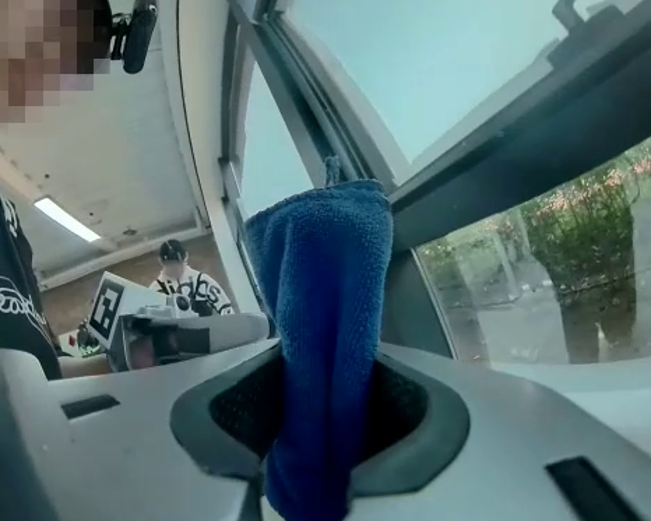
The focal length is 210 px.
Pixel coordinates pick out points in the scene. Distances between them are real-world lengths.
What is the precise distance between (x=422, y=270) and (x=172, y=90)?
2.026 m

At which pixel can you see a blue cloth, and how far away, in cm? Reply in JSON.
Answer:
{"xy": [317, 334], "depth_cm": 7.7}

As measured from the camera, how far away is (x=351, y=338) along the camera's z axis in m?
0.075

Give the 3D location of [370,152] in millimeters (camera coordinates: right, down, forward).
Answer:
(94, -218, 390)

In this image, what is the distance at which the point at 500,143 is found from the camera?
0.590 feet

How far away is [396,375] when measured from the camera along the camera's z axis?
0.072m

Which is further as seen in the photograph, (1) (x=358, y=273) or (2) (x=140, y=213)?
(2) (x=140, y=213)

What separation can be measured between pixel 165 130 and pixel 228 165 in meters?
0.750

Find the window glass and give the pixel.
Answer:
(464,11)

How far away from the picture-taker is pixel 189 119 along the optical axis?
136.1 cm

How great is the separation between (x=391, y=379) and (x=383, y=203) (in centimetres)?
6.9

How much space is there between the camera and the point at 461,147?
218 mm

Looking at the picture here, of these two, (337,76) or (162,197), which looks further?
(162,197)

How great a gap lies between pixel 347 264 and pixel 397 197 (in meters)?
0.296

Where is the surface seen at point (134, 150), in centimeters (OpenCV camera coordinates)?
(-196.9, -108.5, 153.1)

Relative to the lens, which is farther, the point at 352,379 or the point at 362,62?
the point at 362,62

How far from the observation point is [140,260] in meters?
3.010

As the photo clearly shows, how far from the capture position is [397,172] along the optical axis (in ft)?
1.223

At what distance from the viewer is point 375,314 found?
75 mm
